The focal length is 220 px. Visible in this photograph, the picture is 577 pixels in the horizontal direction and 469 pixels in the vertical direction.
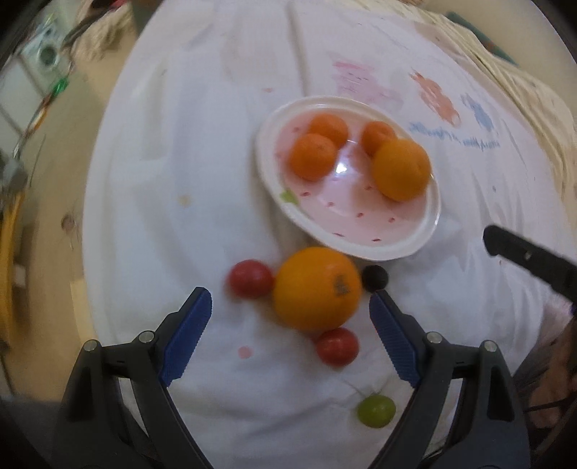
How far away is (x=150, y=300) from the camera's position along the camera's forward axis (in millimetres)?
136

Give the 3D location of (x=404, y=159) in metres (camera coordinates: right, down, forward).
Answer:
(0.104, -0.065, 0.176)

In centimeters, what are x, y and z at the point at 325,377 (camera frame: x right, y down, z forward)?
(2.7, 11.3, 14.4)

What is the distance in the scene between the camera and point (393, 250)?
172 millimetres

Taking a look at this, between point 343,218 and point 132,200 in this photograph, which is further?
point 343,218

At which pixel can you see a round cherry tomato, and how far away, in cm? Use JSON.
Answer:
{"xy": [251, 279], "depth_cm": 14.8}

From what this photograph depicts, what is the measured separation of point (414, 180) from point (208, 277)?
0.640ft

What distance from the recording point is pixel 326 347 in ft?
0.463

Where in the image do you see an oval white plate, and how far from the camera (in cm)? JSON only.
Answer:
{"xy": [361, 238], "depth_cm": 18.9}

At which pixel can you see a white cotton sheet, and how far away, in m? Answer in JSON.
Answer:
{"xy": [173, 180], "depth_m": 0.161}

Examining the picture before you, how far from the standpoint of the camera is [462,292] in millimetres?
185

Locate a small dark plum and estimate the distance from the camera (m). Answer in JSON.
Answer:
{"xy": [375, 277], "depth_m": 0.177}

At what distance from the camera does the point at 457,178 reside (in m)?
0.238

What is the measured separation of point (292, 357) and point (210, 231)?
0.116 m

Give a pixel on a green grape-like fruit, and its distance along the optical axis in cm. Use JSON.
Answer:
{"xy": [376, 410], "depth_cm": 11.9}

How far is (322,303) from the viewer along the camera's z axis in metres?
0.131

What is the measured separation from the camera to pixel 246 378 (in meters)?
0.135

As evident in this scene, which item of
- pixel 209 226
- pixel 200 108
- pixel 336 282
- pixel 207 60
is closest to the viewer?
pixel 336 282

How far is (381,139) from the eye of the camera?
0.209 m

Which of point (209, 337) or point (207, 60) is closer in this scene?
point (209, 337)

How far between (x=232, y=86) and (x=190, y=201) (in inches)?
6.50

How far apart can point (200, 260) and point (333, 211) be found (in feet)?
0.405
